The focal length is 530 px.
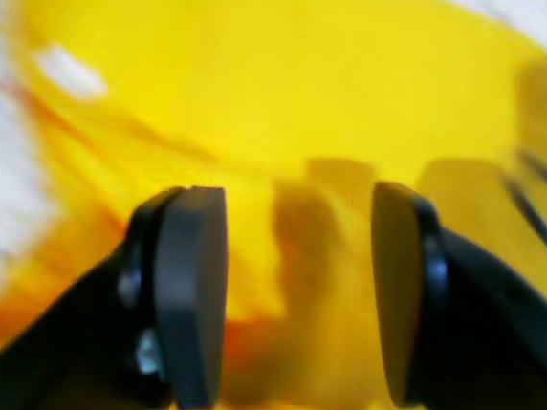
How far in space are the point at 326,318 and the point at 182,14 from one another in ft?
0.506

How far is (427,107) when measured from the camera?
0.674 feet

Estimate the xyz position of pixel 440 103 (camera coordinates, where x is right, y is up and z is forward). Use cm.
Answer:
(6.5, 3.9, 20.4)

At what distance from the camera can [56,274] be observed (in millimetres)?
268

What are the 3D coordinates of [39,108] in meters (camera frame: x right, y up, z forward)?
(-0.121, 0.050, 0.279)

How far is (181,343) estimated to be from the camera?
0.282ft

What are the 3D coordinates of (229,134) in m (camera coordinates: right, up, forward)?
(-0.019, 0.031, 0.233)

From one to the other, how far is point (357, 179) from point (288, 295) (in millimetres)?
55

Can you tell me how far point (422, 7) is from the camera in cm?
21.0

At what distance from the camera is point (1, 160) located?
0.287 metres

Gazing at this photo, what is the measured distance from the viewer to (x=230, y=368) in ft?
0.705

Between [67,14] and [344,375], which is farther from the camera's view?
[67,14]

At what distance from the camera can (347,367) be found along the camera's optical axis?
0.200 metres

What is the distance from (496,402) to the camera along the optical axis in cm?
7.2

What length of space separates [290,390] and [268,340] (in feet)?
0.071

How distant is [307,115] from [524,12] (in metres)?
0.091

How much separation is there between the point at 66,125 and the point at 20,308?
0.097 metres

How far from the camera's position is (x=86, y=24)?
0.889 feet

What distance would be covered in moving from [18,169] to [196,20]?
4.89 inches
